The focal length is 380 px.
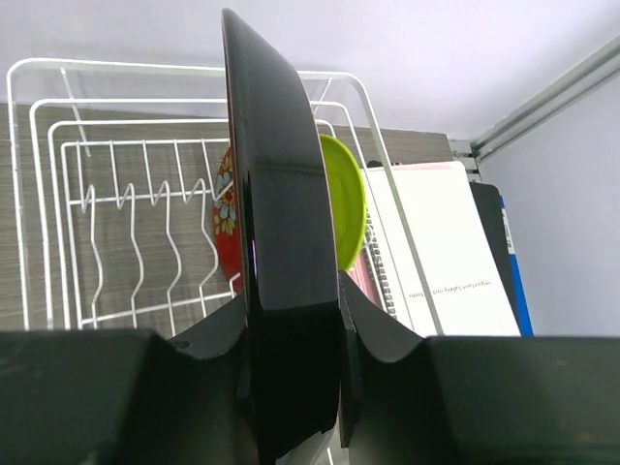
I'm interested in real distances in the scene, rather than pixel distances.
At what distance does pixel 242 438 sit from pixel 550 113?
605 mm

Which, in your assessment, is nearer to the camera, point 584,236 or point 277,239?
point 277,239

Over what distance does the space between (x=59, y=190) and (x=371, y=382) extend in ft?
1.307

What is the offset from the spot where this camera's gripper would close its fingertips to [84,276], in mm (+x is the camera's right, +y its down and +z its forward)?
(-207, 23, 198)

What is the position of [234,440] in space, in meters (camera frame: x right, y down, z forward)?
(-0.015, 0.040, 0.072)

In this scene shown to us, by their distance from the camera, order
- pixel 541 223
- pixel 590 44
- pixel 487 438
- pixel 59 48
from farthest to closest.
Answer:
1. pixel 541 223
2. pixel 590 44
3. pixel 59 48
4. pixel 487 438

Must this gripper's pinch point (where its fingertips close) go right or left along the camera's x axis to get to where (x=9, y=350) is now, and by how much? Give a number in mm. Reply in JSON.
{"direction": "left", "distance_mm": 24}

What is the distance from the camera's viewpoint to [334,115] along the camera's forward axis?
49.2cm

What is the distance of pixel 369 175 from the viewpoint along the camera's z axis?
480mm

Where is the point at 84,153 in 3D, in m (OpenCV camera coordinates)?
(-0.230, -0.080, 0.382)

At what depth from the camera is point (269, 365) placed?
0.276 feet

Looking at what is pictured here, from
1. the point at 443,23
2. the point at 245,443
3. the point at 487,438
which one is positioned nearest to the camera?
the point at 487,438

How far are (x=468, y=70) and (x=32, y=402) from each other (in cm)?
51.4

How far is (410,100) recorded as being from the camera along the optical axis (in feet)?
1.613

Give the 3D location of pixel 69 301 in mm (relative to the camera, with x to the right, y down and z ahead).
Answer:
(-217, 63, 337)

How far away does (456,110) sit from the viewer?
1.757 ft

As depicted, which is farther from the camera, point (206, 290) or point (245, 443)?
point (206, 290)

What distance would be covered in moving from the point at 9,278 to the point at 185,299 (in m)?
0.149

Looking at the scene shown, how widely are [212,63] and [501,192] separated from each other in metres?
0.477

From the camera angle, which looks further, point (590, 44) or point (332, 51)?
point (590, 44)

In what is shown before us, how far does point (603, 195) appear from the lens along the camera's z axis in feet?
1.541

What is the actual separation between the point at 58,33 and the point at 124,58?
0.051 metres

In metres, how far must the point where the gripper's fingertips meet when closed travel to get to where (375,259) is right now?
0.304

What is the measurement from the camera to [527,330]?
0.506 meters

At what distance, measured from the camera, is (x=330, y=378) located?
9.4 centimetres

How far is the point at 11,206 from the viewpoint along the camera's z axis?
0.343 m

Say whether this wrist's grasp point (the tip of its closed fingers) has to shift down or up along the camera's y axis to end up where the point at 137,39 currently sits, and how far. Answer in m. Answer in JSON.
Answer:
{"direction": "up", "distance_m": 0.188}
